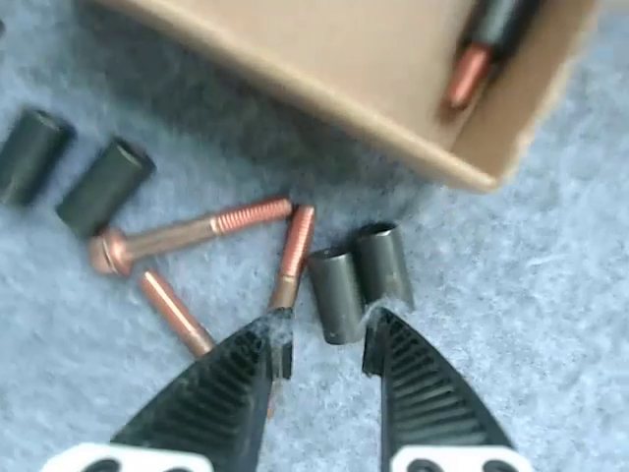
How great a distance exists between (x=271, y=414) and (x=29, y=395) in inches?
3.93

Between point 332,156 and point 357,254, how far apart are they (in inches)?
1.51

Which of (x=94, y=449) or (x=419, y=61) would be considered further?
(x=419, y=61)

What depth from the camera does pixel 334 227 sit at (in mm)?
173

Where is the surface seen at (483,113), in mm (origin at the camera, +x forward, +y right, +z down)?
(156, 55, -43)

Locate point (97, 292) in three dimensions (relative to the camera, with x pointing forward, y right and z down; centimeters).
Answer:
(17.5, -9.0, 2.2)

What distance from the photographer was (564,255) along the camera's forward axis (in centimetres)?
17.6

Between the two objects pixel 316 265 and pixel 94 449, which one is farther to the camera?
pixel 316 265

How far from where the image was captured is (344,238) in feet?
0.569

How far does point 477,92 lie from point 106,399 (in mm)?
190

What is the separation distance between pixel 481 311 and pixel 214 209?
11.3 centimetres

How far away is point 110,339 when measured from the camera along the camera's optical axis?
0.585 ft

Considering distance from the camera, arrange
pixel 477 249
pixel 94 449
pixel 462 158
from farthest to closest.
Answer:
1. pixel 477 249
2. pixel 462 158
3. pixel 94 449

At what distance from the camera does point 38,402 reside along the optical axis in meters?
0.183

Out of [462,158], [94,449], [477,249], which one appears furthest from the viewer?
[477,249]

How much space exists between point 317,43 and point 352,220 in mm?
66

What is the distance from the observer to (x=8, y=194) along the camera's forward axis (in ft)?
0.505

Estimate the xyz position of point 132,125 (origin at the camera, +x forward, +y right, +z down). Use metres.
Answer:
(0.166, -0.072, -0.041)

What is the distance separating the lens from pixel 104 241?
0.522 feet

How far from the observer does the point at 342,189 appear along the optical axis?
0.560ft

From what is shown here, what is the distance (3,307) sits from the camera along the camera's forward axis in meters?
0.176

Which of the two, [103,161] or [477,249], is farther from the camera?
[477,249]

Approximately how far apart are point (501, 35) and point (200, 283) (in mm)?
140
